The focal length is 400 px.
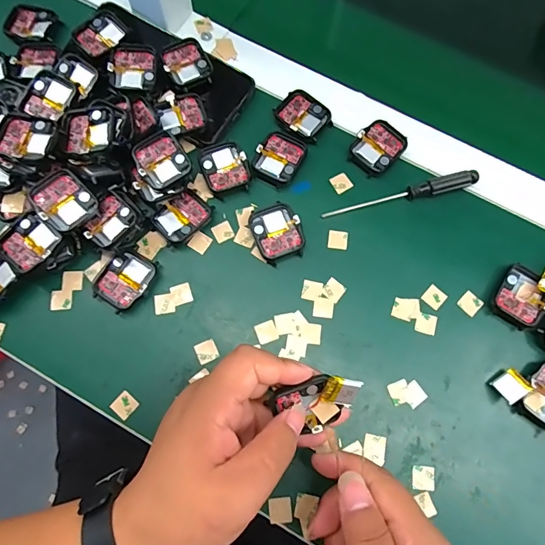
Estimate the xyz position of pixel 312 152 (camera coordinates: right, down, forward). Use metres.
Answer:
(0.035, -0.103, 0.347)

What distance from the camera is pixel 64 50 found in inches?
14.13

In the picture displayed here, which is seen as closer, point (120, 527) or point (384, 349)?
point (120, 527)

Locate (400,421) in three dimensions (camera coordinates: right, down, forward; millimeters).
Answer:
(93, 109, 295)

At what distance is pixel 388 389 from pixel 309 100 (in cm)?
25.0

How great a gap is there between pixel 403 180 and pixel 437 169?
0.031 metres

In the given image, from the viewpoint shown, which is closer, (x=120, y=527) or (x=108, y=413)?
(x=120, y=527)

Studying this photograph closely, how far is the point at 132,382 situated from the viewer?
30.0 centimetres

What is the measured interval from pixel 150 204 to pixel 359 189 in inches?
6.80

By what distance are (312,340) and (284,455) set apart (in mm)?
99

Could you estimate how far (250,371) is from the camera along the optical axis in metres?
0.228

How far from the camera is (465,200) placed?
33.4 centimetres

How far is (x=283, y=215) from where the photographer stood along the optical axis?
0.327 meters

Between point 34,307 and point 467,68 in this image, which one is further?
point 467,68

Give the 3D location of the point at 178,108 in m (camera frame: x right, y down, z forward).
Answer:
(-0.078, -0.137, 0.337)

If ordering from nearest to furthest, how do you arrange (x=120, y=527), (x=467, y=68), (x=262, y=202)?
(x=120, y=527) → (x=262, y=202) → (x=467, y=68)

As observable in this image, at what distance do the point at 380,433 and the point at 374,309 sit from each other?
0.091 m

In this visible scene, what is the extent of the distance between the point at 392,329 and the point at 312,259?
83 mm

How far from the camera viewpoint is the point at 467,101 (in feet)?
2.648

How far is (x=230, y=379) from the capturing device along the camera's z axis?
0.741 ft

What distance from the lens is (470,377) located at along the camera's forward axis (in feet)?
1.000

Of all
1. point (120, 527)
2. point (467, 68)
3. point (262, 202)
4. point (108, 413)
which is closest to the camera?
point (120, 527)

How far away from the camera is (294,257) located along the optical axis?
0.325 metres
